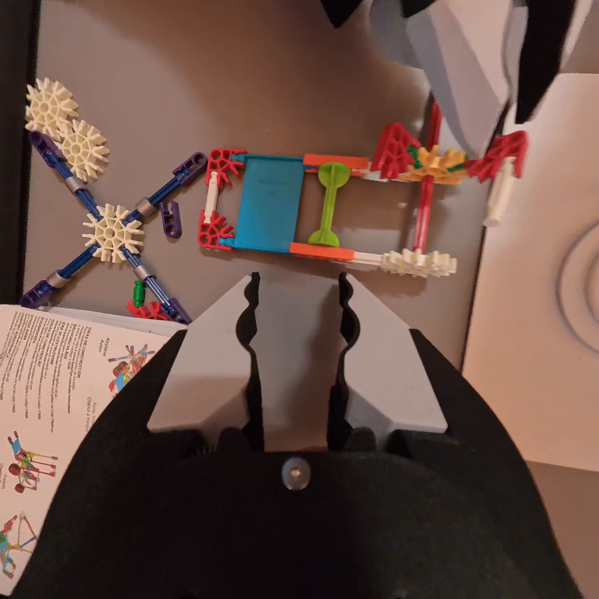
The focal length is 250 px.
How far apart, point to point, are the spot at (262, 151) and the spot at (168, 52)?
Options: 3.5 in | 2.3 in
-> 3.5 in
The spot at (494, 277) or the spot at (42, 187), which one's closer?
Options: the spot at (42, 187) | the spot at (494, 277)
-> the spot at (494, 277)
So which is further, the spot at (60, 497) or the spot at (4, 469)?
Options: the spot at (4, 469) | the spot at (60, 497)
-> the spot at (4, 469)
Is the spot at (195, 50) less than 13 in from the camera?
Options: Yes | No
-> Yes
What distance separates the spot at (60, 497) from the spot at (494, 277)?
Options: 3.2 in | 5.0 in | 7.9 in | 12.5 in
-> 7.9 in
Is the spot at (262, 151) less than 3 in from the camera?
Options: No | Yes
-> No
